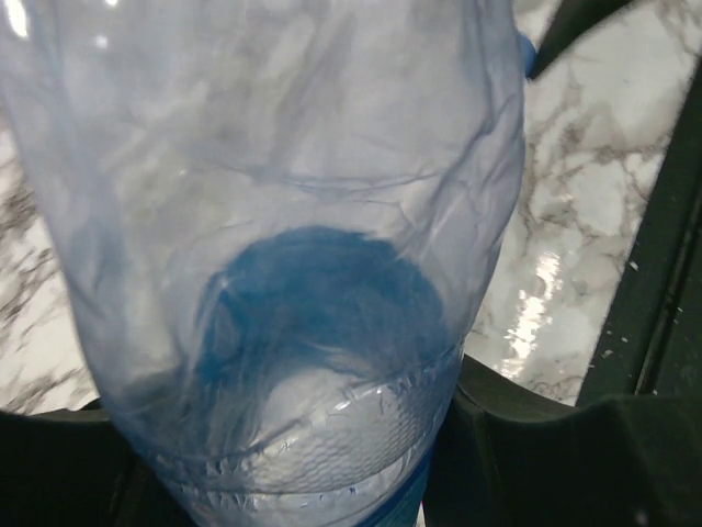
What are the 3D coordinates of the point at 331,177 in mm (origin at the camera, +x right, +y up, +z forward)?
(-13, 55, 261)

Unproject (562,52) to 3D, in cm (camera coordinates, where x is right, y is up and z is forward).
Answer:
(9.5, 9.9, 19.4)

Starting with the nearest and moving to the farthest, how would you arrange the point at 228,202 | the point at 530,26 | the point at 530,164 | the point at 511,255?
1. the point at 228,202
2. the point at 511,255
3. the point at 530,164
4. the point at 530,26

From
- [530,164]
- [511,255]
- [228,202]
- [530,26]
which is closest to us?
[228,202]

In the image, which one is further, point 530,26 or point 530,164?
point 530,26

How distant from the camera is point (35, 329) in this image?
0.282 meters

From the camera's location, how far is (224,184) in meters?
0.259

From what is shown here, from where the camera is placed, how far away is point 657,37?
1.094ft

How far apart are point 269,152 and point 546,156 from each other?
0.194 meters

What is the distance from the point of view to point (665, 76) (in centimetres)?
32.2

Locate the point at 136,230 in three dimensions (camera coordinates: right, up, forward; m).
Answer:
(-0.128, 0.023, 0.251)

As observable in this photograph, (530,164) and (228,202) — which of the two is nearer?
(228,202)

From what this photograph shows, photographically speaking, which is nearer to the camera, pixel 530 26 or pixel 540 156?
pixel 540 156

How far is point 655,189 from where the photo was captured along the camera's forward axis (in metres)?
0.297

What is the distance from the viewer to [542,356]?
0.263 meters

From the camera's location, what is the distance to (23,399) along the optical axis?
0.268 metres

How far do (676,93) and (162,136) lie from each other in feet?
1.206

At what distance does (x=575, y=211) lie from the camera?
0.956ft

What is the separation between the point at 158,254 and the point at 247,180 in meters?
0.067

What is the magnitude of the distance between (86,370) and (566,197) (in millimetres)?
339

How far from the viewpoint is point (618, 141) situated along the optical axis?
1.005 ft

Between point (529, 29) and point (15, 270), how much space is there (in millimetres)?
425

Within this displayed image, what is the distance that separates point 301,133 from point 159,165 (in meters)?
0.090
